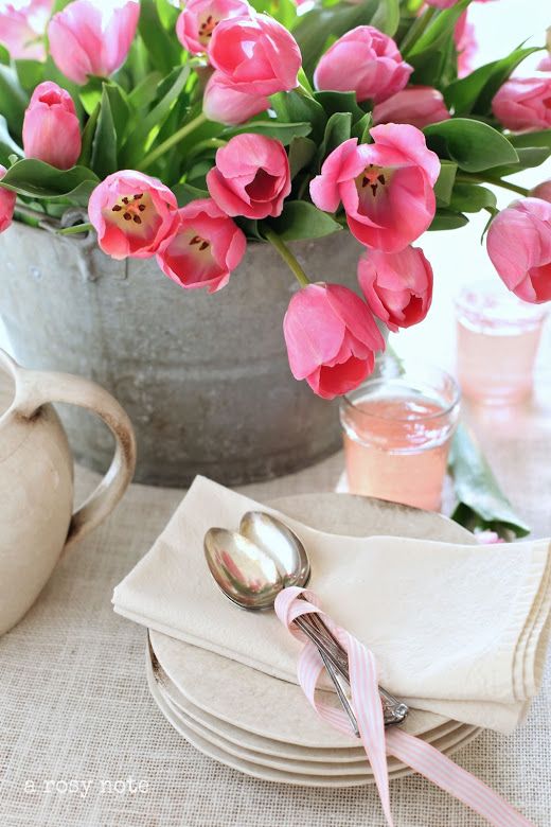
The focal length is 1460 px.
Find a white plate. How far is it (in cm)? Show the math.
Position in the image: (274, 772)
Endpoints: (166, 718), (475, 737)
Apparent size = sqrt((475 - 166)^2 + (737 - 718)^2) = 310 px
True size: about 16.4 cm
Distance from the camera = focal length * true size / apparent size = 1460 * 16.4 / 310 = 77.2 cm
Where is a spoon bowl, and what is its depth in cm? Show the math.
Position in the image: (242, 569)
Endpoints: (207, 531), (272, 608)
Apparent size = sqrt((272 - 207)^2 + (608 - 531)^2) = 101 px
True size: about 5.8 cm
Distance from the camera = focal length * true size / apparent size = 1460 * 5.8 / 101 = 83.8 cm
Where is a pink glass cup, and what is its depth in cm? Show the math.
Position in the image: (401, 435)
Endpoints: (387, 498), (415, 365)
Apparent size = sqrt((415 - 387)^2 + (498 - 365)^2) = 136 px
True size: about 9.3 cm
Distance from the camera = focal length * true size / apparent size = 1460 * 9.3 / 136 = 99.8 cm
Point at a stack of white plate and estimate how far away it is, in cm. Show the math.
Position in the image: (273, 704)
Endpoints: (223, 761), (426, 513)
Apparent size = sqrt((426 - 223)^2 + (761 - 513)^2) = 320 px
True size: about 17.2 cm
Distance from the camera = focal length * true size / apparent size = 1460 * 17.2 / 320 = 78.5 cm
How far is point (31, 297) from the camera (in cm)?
96.3
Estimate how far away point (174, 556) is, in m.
0.863
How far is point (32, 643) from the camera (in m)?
0.892
